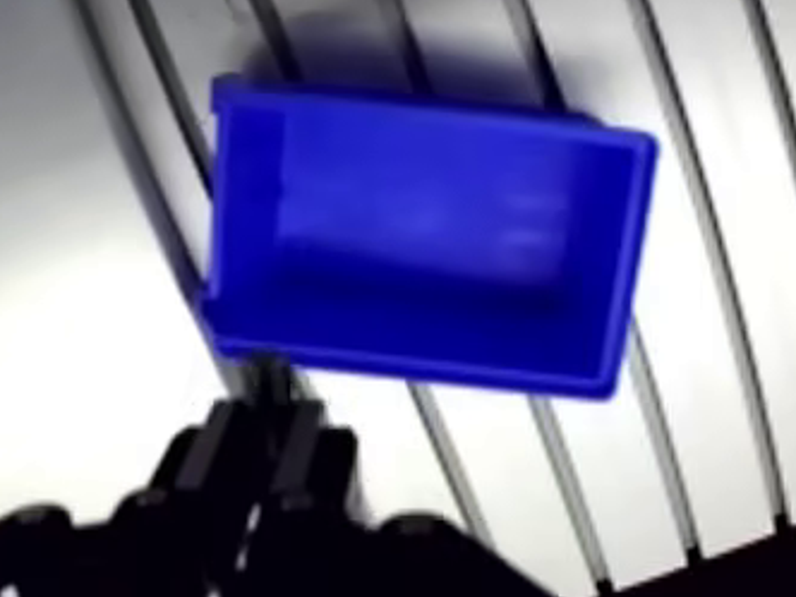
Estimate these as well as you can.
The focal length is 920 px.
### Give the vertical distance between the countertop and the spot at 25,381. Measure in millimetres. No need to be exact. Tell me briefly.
It's 0 millimeters up.

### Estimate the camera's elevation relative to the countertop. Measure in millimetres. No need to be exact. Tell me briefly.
It's 388 millimeters up.

